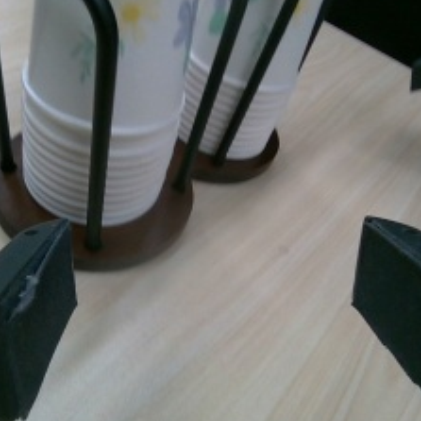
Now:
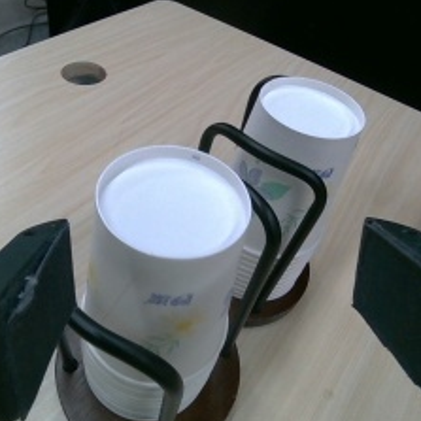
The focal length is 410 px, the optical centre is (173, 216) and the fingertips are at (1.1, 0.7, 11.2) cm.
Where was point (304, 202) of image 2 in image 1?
[276, 8]
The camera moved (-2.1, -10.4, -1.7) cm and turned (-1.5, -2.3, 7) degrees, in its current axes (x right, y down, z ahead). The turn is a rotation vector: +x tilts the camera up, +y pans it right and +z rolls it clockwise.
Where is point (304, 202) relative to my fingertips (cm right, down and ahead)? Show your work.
In image 1: (276, 8)
Lens distortion: small
Corrected for the turn = (276, 8) rotated by (1.5, 2.3, -7) degrees = (268, -20)
Shift in y = -20 - 202 = -222 px
Pixels from centre = -20 - 216 = -236 px
Depth = (focal length * move down - pixels from centre * move ahead) / shift = (410 * (-10.4) - (-236) * (-1.7)) / (-222) = (-4264 - 401.2) / (-222) = -4665.2 / (-222) = 21.0 cm
Right of the camera = (x - centre x) * depth / focal length = (304 - 173) * 21.0 / 410 = 6.7 cm
Down from the camera = (y - centre y) * depth / focal length = (202 - 216) * 21.0 / 410 = -0.7 cm
Offset = (right, down, depth) - fingertips = (6.7, -0.7, 21.0) - (1.1, 0.7, 11.2) = (5.6, -1.4, 9.8) cm
Between the fingers? no
